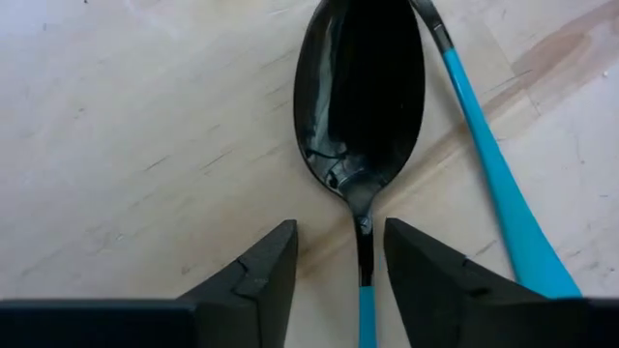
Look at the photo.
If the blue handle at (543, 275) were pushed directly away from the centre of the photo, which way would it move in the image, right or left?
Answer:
right
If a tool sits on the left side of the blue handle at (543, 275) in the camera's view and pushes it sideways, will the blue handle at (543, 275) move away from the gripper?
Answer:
yes
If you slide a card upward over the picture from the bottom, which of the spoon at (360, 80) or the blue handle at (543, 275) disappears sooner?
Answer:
the blue handle
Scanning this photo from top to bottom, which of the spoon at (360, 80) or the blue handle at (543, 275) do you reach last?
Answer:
the blue handle
